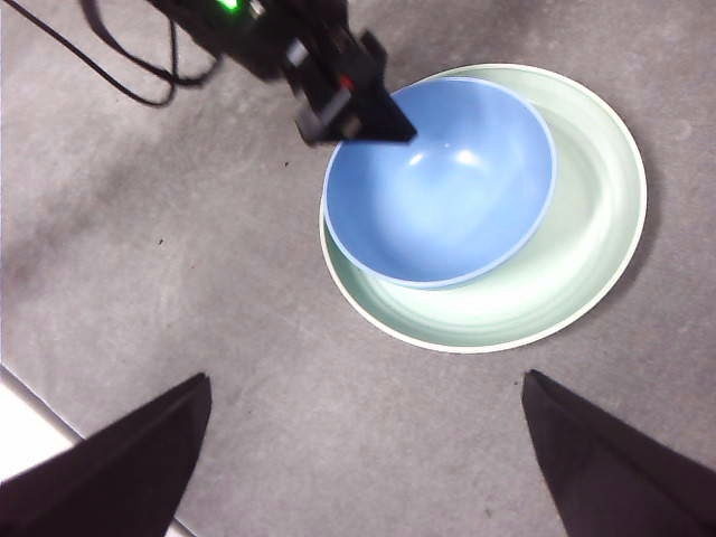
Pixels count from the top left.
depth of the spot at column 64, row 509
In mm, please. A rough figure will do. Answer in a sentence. Its depth is about 72 millimeters.
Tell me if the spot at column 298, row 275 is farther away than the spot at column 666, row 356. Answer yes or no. yes
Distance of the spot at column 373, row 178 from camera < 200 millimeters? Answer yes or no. no
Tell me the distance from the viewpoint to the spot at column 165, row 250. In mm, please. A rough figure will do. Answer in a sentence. Its depth is about 407 millimeters.
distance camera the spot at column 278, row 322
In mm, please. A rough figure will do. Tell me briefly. 355 millimeters from the camera.
